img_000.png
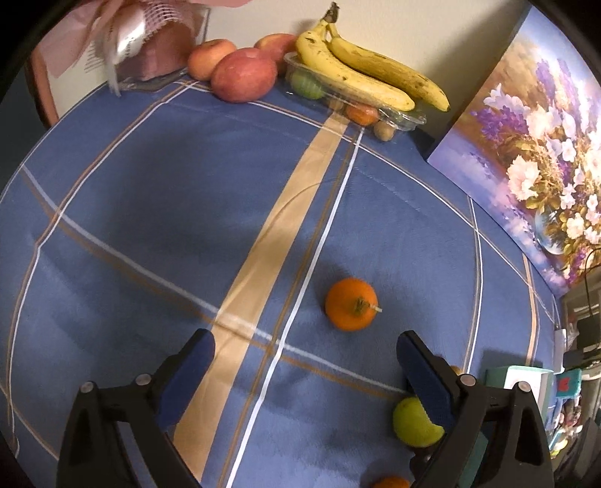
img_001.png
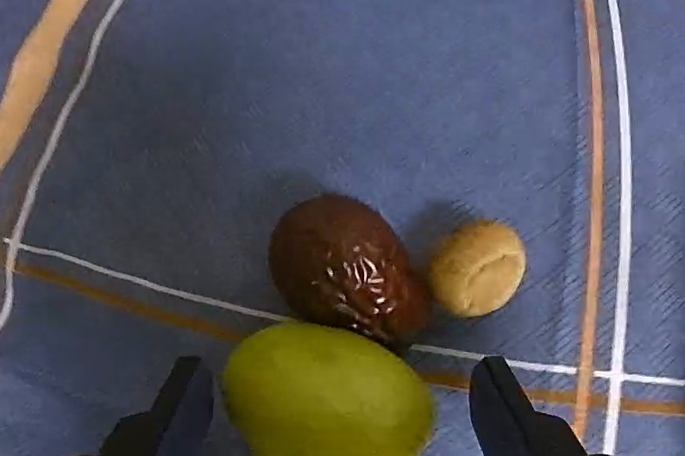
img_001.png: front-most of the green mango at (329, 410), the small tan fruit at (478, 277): the green mango
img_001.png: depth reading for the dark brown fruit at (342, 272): 12.2 cm
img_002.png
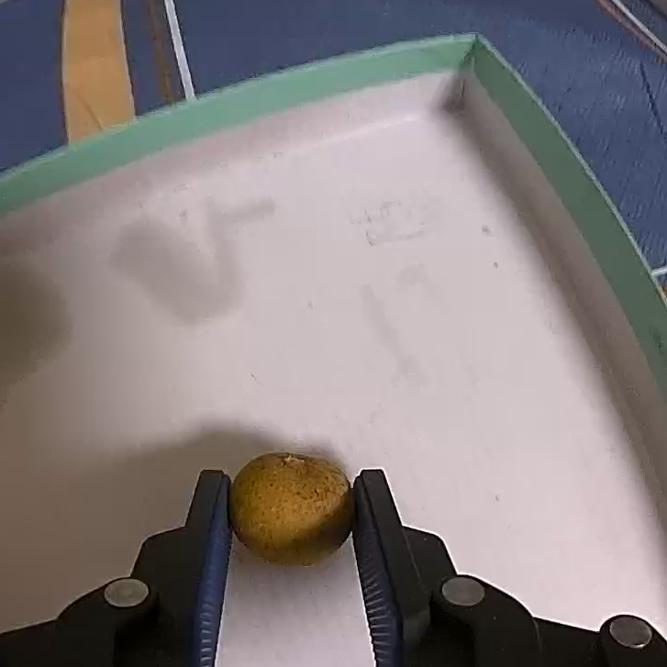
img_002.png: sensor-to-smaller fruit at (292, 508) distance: 10.8 cm
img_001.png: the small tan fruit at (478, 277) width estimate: 2.6 cm
